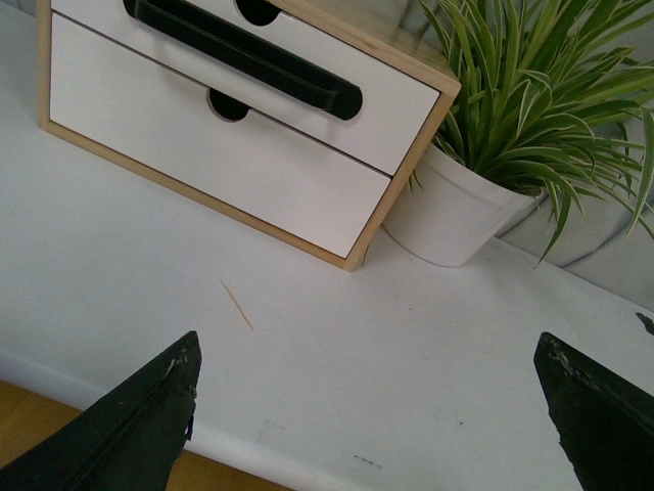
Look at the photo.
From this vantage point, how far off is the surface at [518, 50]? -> 15 in.
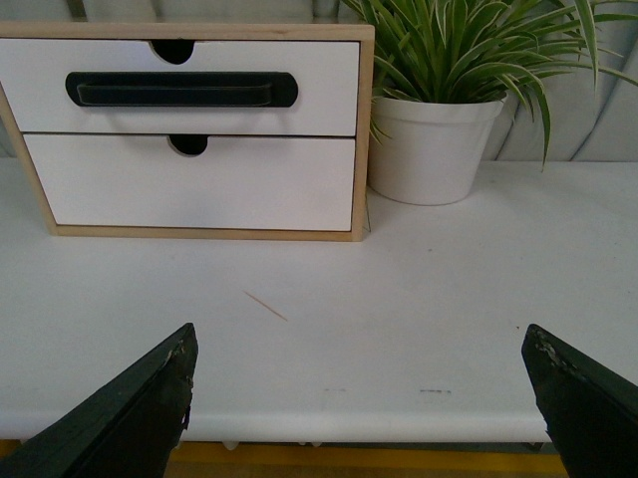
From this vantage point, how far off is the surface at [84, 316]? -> 13 in.
